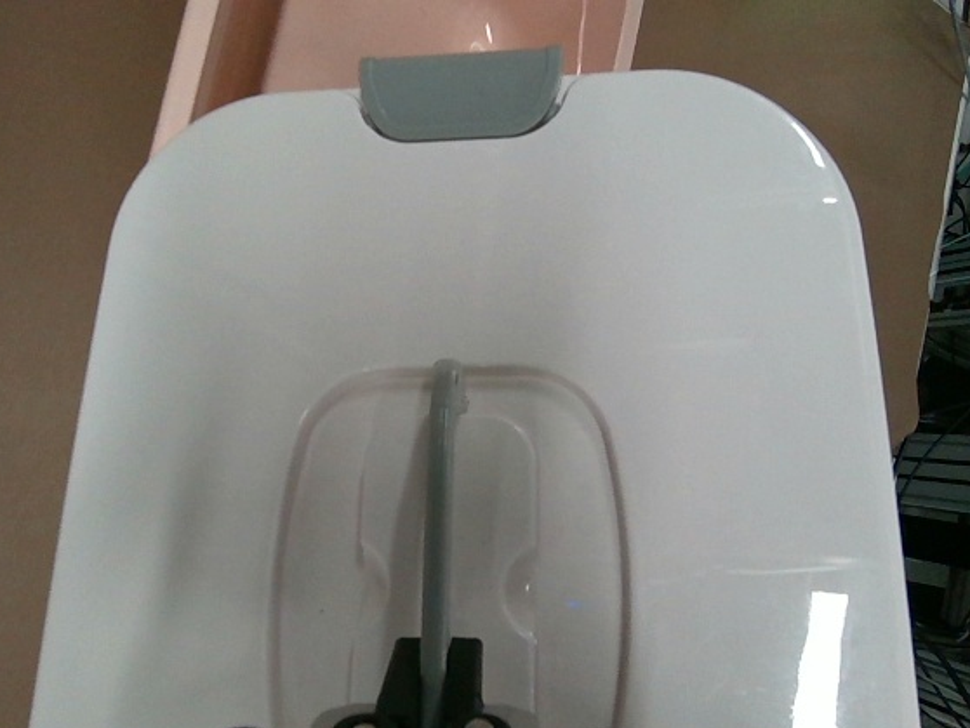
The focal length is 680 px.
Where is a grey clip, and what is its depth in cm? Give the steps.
Position in the image: (478, 94)
Edges: (363, 103), (557, 90)
Size in the image = sqrt((557 - 363)^2 + (103 - 90)^2) = 194 px
Physical size: about 5.7 cm
Depth = focal length * physical size / size in the image = 680 * 5.7 / 194 = 20.0 cm
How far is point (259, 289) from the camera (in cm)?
19.7
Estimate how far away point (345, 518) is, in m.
0.188
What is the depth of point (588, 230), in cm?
19.3
